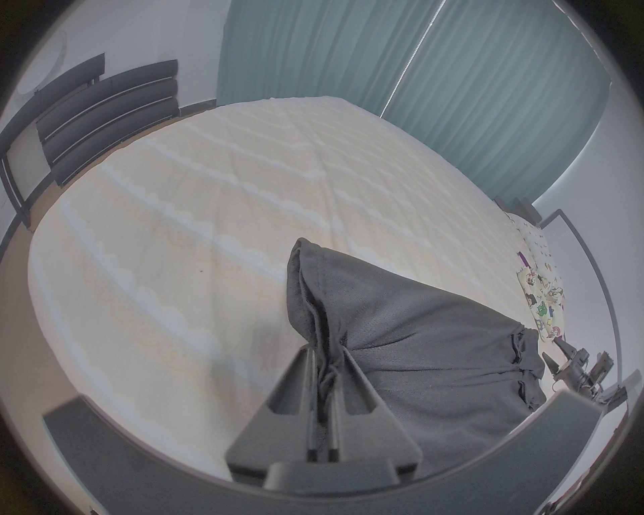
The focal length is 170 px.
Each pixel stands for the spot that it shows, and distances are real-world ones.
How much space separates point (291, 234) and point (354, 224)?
0.08 meters

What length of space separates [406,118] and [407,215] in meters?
1.39

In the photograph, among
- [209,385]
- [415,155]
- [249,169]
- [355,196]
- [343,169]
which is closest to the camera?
[209,385]

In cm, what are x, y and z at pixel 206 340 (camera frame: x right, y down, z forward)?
(-7.7, 5.5, 9.7)

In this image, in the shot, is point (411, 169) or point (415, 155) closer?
point (411, 169)

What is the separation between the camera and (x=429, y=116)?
96.7 cm

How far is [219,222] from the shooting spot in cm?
14.4

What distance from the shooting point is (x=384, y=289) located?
15.0 cm

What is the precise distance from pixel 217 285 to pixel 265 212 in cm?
8.7

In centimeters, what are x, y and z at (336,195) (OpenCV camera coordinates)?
(1.9, -8.1, 22.1)

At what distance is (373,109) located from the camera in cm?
107.1

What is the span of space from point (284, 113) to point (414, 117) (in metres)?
1.27

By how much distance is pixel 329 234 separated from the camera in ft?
0.59

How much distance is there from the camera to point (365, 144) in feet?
1.29

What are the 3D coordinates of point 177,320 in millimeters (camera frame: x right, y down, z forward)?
(-100, 43, 95)

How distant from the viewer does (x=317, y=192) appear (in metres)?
0.21

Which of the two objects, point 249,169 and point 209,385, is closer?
point 209,385

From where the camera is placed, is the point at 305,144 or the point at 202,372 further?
the point at 305,144

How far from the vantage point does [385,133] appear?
57.9cm

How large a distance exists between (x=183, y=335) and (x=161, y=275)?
5.1 cm

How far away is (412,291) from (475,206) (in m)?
0.67

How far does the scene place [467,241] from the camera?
31.2 cm

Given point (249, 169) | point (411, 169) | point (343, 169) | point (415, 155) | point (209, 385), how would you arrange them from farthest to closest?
point (415, 155) → point (411, 169) → point (343, 169) → point (249, 169) → point (209, 385)
